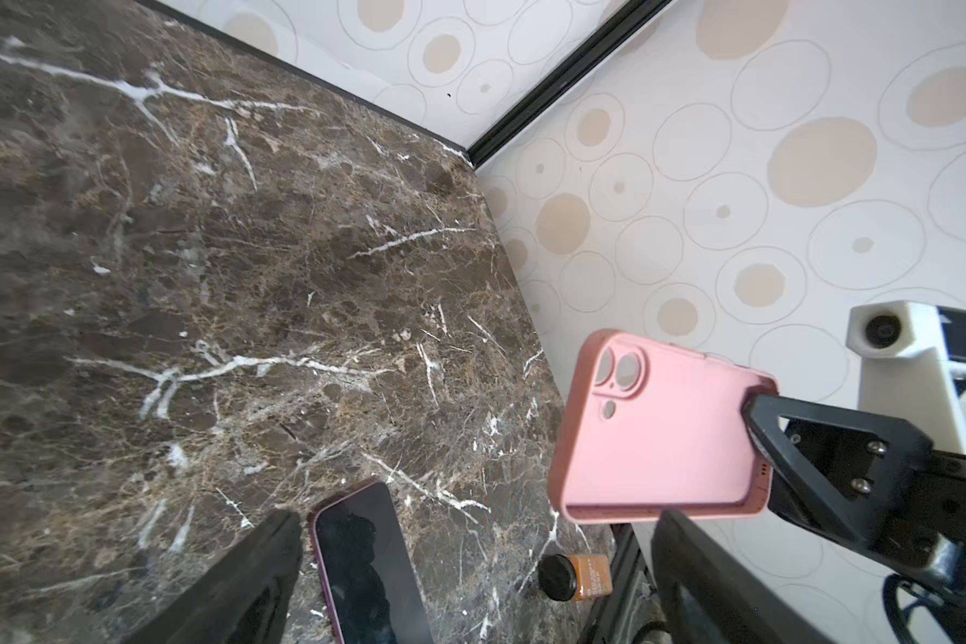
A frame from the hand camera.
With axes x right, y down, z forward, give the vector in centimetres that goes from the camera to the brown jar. (11.4, 26.6, 41.2)
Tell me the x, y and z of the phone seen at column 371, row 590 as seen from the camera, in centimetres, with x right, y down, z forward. (-7.9, 19.2, 28.1)
